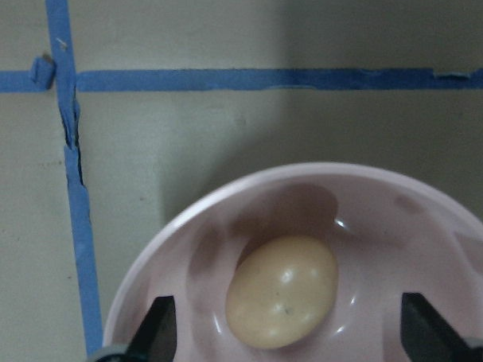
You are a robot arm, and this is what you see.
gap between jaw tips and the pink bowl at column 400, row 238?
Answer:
6 cm
